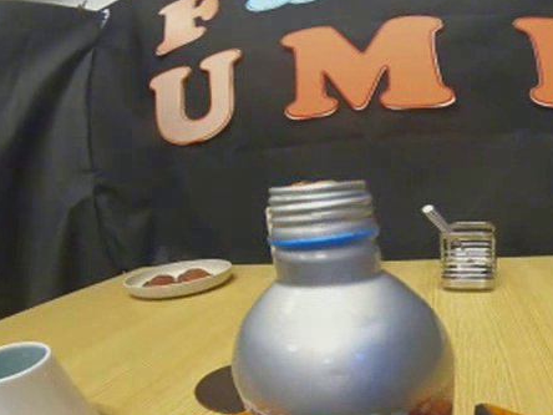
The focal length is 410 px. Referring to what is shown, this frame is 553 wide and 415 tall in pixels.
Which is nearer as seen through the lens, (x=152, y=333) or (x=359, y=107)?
(x=152, y=333)

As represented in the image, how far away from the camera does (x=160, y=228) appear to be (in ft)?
3.772

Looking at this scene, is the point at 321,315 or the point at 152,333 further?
the point at 152,333

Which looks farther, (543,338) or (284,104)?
(284,104)

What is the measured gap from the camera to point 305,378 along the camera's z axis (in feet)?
0.313

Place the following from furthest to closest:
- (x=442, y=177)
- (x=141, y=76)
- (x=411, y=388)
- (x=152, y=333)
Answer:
(x=141, y=76), (x=442, y=177), (x=152, y=333), (x=411, y=388)

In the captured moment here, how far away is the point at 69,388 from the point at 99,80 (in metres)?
1.166

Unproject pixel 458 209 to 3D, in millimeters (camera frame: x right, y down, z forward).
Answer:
(372, -3, 783)

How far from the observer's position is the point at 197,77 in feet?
3.383

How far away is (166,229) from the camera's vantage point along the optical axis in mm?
1140

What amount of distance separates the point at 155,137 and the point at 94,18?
618 mm

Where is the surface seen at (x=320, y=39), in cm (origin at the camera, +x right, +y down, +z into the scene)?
(8.0, -45.3, 87.5)

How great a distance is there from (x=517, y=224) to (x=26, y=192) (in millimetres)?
1213

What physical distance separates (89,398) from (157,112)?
94.2 cm

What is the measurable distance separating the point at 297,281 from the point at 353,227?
23 millimetres

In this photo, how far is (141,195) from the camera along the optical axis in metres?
1.153

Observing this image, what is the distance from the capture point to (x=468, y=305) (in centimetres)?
43.9

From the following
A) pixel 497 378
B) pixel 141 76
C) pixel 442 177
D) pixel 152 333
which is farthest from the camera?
pixel 141 76

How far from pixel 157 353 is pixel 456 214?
64.8 centimetres

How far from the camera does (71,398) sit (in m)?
0.236

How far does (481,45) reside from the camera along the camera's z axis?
28.54 inches

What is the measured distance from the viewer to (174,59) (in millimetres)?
1063

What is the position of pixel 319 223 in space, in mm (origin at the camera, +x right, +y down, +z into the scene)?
(11, 5, 107)
